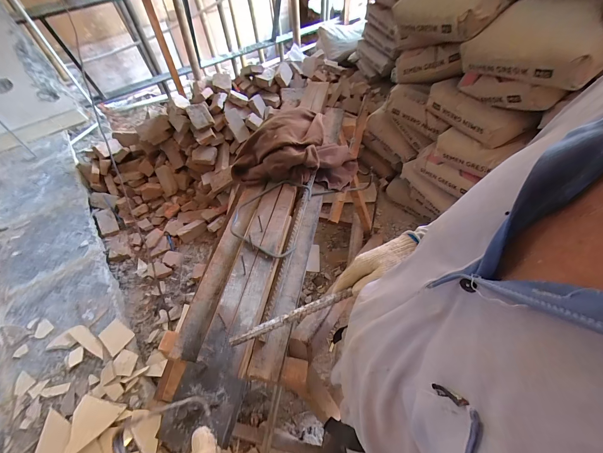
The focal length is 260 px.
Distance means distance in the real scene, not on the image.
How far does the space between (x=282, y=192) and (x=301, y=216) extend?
7.4 cm

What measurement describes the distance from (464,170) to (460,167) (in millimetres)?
21

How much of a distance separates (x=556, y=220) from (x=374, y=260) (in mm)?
281

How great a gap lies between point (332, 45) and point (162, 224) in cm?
191.8

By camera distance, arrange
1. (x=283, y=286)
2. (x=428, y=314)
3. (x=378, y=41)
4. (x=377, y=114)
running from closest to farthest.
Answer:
1. (x=428, y=314)
2. (x=283, y=286)
3. (x=377, y=114)
4. (x=378, y=41)

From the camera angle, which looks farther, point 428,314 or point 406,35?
point 406,35

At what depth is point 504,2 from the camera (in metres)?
0.82

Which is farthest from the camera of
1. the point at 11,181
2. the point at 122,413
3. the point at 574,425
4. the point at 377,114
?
the point at 11,181

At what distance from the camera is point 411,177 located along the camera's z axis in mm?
1391

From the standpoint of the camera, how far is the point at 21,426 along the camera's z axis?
3.273 ft

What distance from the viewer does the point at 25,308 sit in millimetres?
1245

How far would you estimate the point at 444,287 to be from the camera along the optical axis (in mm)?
215

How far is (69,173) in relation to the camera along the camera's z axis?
168.7 centimetres

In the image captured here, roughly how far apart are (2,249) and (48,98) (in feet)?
3.36

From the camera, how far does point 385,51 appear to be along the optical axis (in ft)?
6.48

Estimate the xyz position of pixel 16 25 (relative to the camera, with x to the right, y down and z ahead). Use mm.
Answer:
(-1589, -1122, 1469)

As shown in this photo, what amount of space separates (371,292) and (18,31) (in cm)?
232.5

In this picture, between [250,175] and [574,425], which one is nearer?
[574,425]

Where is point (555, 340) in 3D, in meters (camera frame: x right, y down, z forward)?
(0.128, 0.057, 0.133)

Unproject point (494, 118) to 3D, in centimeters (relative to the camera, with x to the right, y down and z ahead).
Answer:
(69.0, -38.7, 94.6)

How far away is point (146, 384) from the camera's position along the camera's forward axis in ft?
3.56

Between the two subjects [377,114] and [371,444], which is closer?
[371,444]

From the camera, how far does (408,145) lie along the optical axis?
141.9 centimetres
